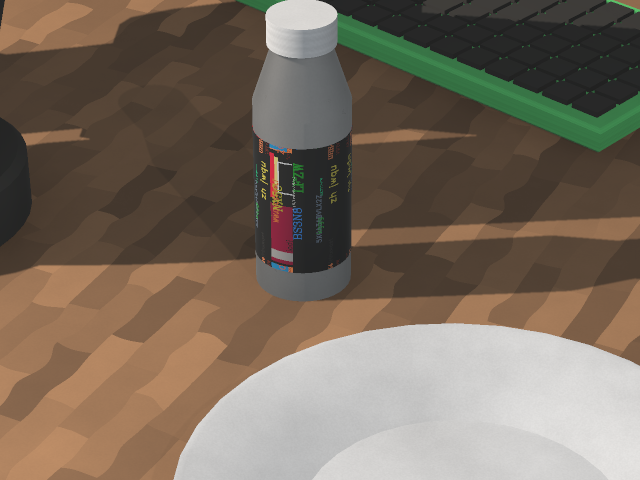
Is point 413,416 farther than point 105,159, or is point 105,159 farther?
point 105,159

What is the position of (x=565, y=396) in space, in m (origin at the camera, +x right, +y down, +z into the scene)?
(0.099, 0.063, 0.778)

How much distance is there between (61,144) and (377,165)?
0.529ft

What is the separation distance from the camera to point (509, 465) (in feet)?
2.468

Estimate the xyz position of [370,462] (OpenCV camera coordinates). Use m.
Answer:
(0.020, 0.087, 0.754)

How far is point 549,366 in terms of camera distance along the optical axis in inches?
31.08

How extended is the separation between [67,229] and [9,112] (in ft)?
0.405

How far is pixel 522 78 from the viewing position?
1.002 m

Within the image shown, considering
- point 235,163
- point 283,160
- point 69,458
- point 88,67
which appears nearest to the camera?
point 69,458

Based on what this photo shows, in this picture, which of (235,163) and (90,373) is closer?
(90,373)

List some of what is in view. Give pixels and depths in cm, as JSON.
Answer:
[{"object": "bottle", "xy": [302, 156], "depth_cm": 81.8}]

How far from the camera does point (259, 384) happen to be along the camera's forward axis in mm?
774

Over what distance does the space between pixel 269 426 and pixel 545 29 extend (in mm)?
375

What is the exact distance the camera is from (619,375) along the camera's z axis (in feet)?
2.559

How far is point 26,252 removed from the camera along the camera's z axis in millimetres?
892

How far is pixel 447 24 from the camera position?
105.6cm

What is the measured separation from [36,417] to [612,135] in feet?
1.129

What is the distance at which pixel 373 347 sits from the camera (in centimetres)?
79.7
